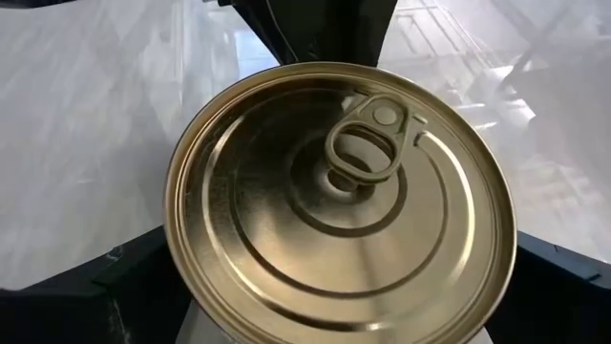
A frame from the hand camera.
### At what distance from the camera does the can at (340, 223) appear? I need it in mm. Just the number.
71

